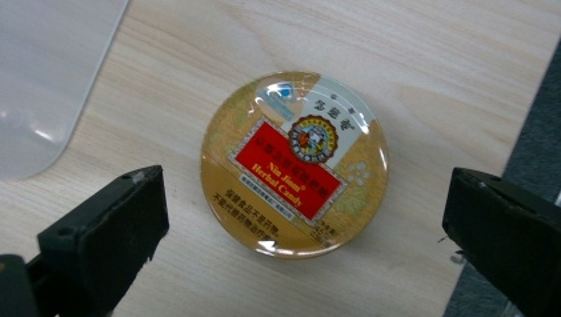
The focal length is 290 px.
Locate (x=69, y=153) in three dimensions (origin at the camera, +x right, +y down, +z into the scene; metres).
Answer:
(-0.097, -0.002, 0.133)

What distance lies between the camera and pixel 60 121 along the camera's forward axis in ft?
0.436

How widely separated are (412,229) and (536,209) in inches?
2.85

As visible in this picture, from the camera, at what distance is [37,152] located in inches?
5.22

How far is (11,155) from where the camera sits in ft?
0.435

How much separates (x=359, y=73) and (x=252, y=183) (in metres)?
0.071

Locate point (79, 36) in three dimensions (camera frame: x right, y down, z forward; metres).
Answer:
(-0.093, -0.057, 0.133)

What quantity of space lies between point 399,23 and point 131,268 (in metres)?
0.142

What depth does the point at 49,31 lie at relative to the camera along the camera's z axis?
133 mm

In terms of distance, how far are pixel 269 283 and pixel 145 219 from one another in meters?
0.075

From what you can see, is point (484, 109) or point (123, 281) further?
point (484, 109)

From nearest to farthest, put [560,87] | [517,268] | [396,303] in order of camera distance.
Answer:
[517,268]
[396,303]
[560,87]

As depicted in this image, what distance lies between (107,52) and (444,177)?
16.6cm

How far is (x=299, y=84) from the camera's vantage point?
109 mm

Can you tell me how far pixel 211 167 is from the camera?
4.27 inches

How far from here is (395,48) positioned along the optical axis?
0.133 m

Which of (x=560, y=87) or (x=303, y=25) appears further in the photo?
(x=560, y=87)

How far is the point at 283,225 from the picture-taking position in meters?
0.108

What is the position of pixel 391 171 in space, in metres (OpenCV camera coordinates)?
(0.051, 0.006, 0.132)

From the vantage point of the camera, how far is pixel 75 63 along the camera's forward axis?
0.436 feet

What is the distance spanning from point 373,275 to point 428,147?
64 mm

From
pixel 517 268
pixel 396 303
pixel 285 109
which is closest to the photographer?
pixel 517 268

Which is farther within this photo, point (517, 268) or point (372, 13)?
point (372, 13)
